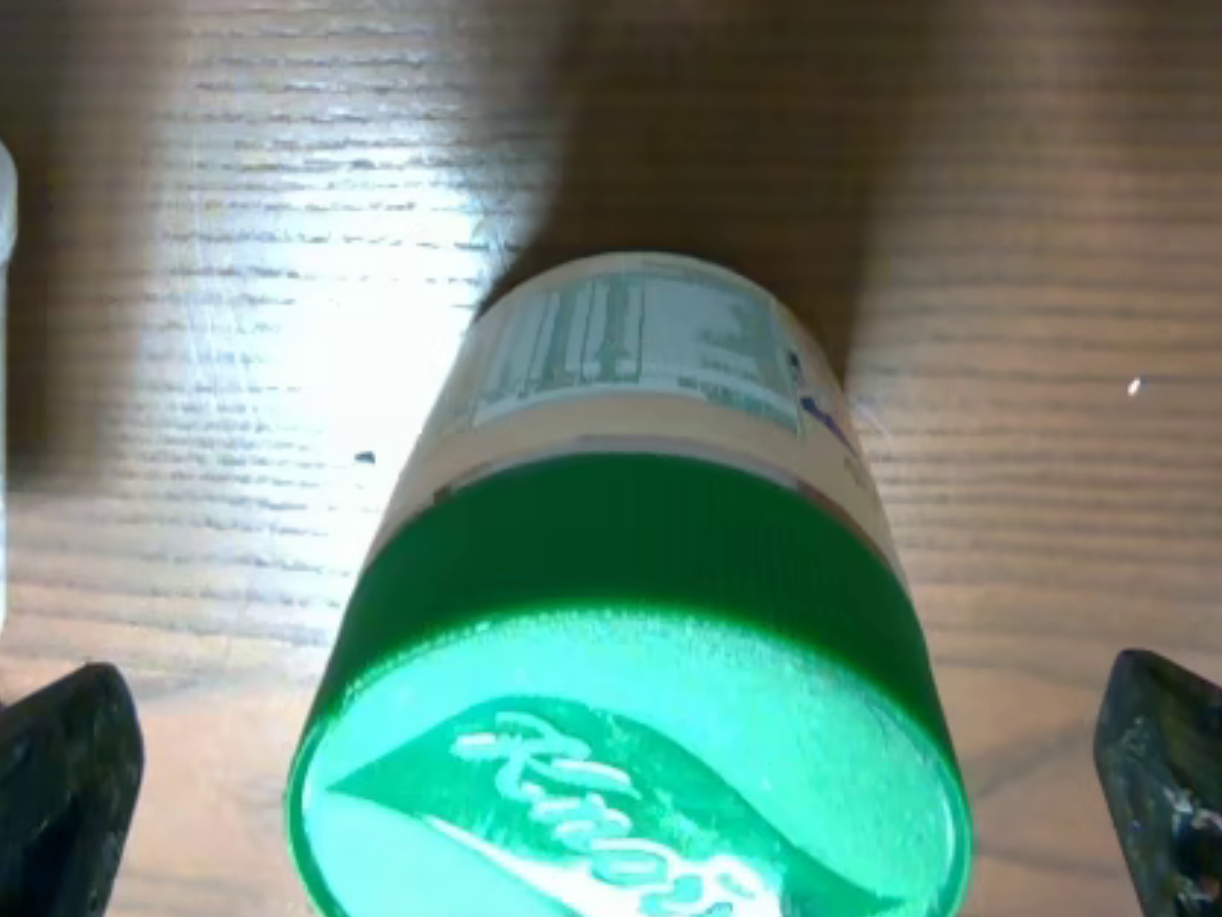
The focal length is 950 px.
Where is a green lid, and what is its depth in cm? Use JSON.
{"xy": [625, 733], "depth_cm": 8.3}
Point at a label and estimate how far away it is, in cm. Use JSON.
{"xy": [640, 353], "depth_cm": 11.5}
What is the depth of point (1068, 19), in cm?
13.0
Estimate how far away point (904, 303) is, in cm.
15.2
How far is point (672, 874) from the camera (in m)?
0.09
